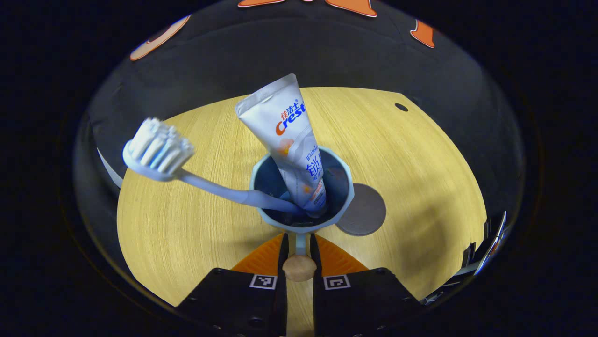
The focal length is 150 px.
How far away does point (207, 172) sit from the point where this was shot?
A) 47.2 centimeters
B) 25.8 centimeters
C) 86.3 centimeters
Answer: B)
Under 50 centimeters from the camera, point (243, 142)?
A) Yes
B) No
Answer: A)
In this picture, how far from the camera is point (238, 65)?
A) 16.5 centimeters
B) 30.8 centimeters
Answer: B)
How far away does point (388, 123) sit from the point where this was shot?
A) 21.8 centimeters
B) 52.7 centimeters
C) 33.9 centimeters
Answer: C)
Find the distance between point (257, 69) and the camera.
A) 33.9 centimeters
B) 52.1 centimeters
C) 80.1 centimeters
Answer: A)
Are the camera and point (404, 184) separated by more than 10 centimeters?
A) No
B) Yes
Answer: B)
